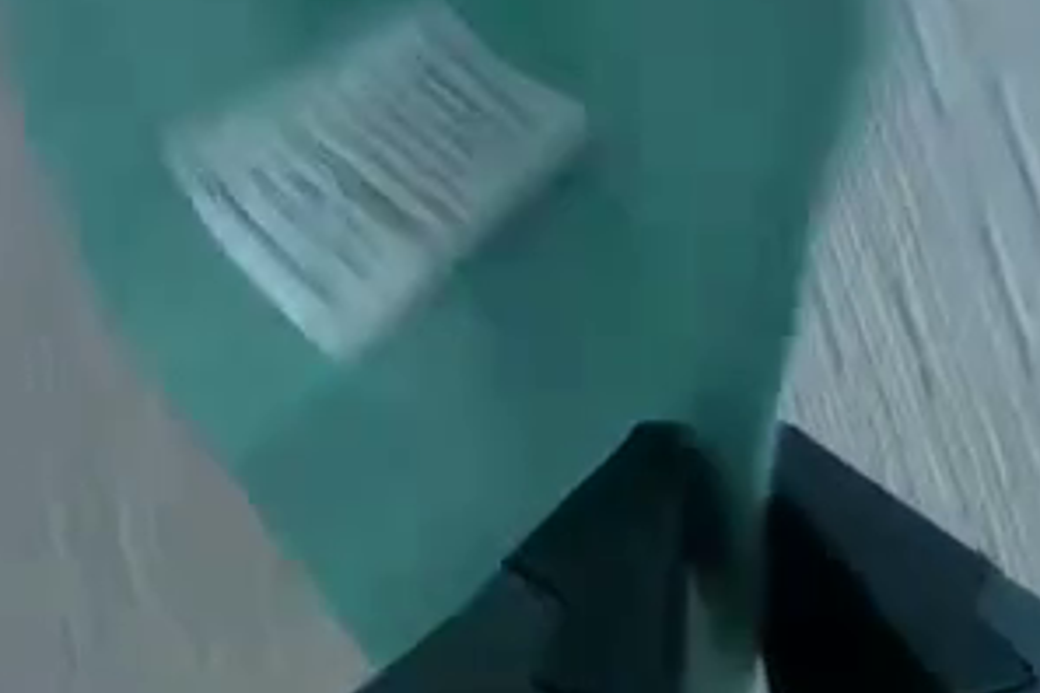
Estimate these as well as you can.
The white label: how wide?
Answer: 6.9 centimeters
